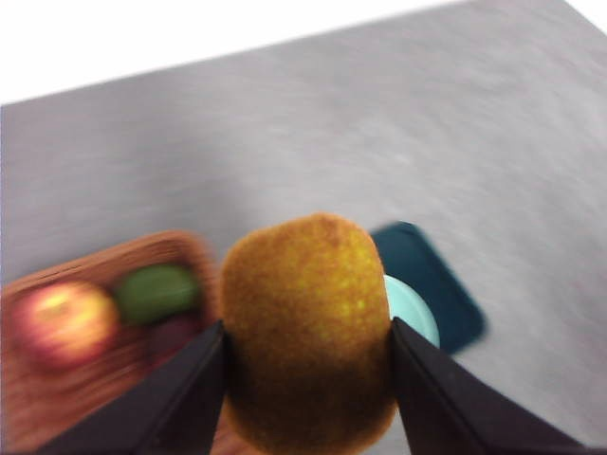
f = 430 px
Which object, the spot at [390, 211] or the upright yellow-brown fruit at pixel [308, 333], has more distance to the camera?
The spot at [390, 211].
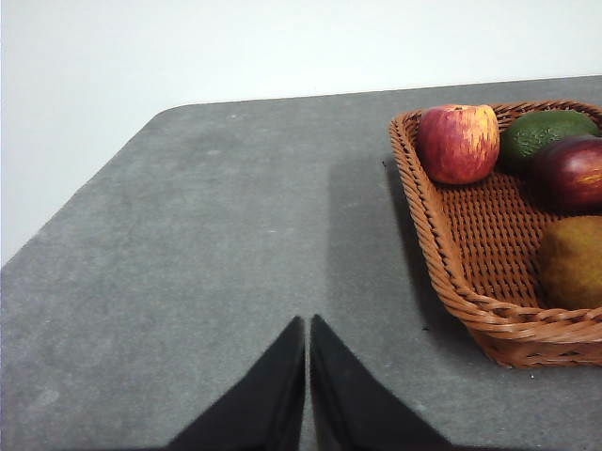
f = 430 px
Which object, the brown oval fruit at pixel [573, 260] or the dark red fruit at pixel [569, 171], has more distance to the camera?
The dark red fruit.
